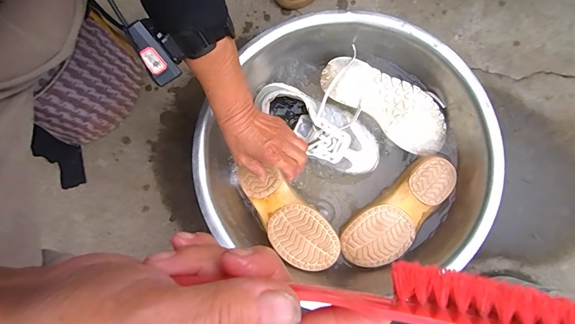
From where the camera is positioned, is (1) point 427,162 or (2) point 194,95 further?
(2) point 194,95

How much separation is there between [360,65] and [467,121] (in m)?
0.202

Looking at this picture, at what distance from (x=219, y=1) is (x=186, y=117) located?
35.1cm

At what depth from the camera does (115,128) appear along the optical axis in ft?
2.237

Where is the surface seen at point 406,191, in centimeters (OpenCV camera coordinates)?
(19.6, 4.8, 52.5)

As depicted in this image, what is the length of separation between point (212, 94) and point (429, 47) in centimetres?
36.5

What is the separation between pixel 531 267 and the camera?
0.580m

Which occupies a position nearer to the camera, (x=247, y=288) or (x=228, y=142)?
(x=247, y=288)

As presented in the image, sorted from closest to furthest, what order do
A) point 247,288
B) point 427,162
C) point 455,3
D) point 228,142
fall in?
point 247,288, point 228,142, point 427,162, point 455,3

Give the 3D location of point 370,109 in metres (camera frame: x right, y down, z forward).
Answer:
(0.146, -0.093, 0.558)

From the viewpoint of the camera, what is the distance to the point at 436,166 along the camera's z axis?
523 mm

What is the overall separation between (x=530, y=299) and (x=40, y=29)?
0.421 metres

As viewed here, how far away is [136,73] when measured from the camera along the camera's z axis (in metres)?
0.676

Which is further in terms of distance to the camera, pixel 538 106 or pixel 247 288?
pixel 538 106

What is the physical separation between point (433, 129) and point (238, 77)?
13.83 inches

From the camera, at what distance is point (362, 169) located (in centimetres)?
56.7

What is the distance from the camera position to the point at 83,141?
667mm

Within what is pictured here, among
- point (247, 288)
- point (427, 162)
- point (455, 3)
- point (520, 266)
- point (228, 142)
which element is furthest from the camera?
point (455, 3)

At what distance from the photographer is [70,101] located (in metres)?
0.543

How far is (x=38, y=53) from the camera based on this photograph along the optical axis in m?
0.331

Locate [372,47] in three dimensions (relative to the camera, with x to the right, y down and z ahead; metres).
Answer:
(0.157, -0.211, 0.580)

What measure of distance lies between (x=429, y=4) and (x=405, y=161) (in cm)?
37.3

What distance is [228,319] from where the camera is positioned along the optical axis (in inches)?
4.32
